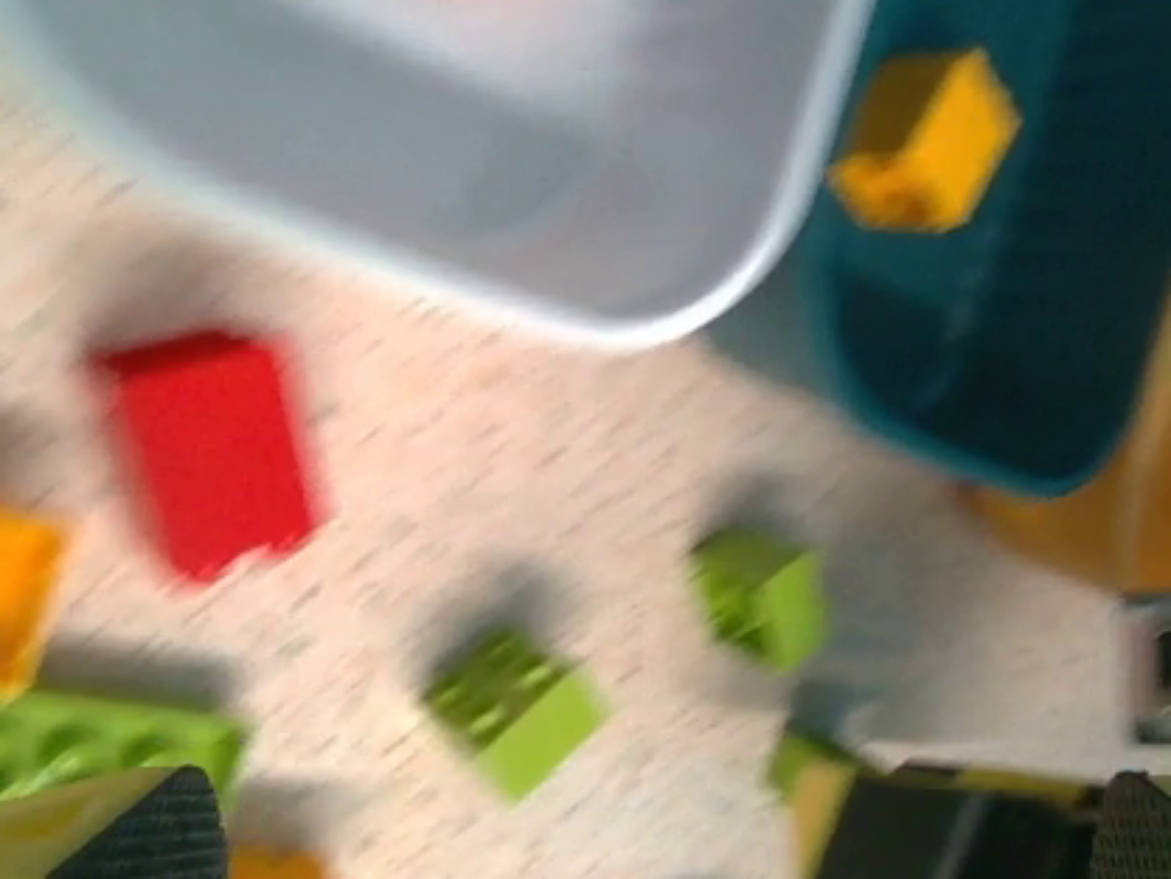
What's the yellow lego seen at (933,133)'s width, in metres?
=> approx. 0.044 meters
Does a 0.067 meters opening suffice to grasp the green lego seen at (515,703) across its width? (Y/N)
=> Y
